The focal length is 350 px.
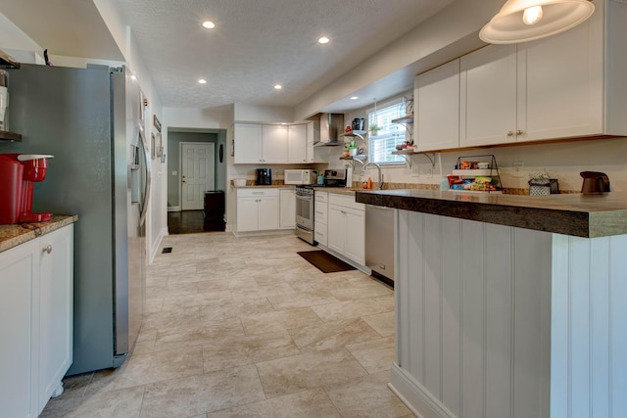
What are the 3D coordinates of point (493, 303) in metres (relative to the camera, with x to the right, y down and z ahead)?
(0.64, 0.34, 1.25)

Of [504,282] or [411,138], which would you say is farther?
[411,138]

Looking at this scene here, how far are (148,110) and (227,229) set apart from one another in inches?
125

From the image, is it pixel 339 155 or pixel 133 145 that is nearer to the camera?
pixel 133 145

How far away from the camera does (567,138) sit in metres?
2.19

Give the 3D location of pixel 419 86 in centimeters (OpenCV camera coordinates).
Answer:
(104, -120, 342)

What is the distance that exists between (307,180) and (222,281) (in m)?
3.36

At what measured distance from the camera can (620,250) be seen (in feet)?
3.47

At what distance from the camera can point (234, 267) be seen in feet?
14.0

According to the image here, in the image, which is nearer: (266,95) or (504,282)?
(504,282)

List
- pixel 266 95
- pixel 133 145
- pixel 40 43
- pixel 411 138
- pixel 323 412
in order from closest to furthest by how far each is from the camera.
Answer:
pixel 323 412, pixel 133 145, pixel 40 43, pixel 411 138, pixel 266 95

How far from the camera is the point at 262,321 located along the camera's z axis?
271cm

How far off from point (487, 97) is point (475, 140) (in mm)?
332

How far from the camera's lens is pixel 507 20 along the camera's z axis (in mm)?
1694

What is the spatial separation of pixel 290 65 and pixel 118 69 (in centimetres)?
253

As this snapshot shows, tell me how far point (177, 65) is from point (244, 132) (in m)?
2.36

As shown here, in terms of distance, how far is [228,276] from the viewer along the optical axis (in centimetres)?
390

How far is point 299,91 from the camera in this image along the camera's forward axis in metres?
5.48

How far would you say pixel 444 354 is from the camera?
1499 mm

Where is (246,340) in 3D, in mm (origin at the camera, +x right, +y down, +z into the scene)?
(-461, 902, 2404)

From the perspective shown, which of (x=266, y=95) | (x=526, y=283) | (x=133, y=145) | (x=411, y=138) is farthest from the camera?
(x=266, y=95)

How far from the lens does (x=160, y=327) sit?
2594mm

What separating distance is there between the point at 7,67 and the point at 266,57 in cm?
261
